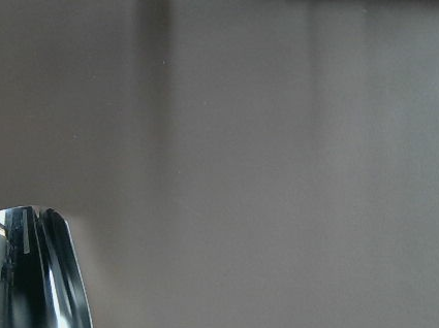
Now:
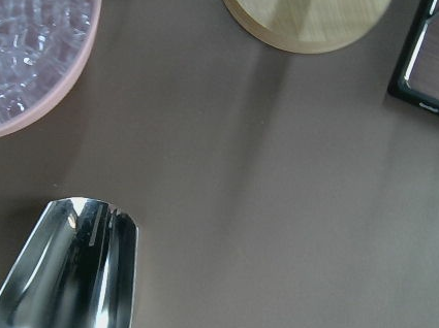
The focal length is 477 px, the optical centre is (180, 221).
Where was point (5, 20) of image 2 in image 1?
out of view
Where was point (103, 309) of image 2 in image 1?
[61, 315]
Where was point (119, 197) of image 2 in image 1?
[42, 196]
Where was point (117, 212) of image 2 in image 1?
[42, 212]
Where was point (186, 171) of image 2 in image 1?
[102, 143]
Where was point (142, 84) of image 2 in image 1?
[22, 68]
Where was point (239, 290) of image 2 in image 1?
[200, 247]
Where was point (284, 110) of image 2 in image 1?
[182, 41]
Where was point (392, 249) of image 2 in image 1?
[348, 147]
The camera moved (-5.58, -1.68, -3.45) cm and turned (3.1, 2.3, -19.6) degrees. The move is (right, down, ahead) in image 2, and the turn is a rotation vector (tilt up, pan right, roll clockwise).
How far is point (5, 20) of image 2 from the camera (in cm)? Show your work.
In image 1: out of view, so can't triangulate
Depth by eye ~ 33.0 cm
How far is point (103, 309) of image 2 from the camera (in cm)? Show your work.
In image 1: (61, 315)
Lens distortion: small
Without the rotation = (61, 315) rotated by (-3.1, -2.3, 19.6) degrees = (10, 293)
Parallax in x = 10 - 103 = -93 px
Pixels from centre = 10 - 180 = -170 px
Depth = (focal length * move right - pixels from centre * move ahead) / parallax = (477 * (-5.58) - (-170) * (-3.45)) / (-93) = (-2661.66 - 586.5) / (-93) = -3248.16 / (-93) = 34.9 cm
